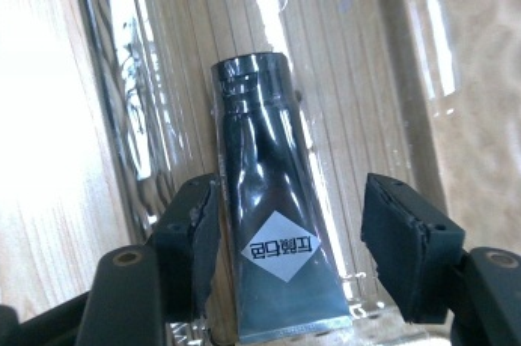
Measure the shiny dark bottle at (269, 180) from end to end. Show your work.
Physical size ≈ 12.2 cm
Edges: (248, 56), (295, 333)
Size in the image = √((295 − 248)² + (333 − 56)²) = 281 px
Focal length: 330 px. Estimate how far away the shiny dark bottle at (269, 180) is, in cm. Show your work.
Depth = focal length × physical size / size in the image = 330 × 12.2 / 281 = 14.3 cm
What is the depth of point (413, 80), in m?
0.183
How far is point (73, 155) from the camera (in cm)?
17.6
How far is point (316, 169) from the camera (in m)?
0.183
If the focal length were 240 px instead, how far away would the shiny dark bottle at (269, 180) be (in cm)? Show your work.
Depth = focal length × physical size / size in the image = 240 × 12.2 / 281 = 10.4 cm
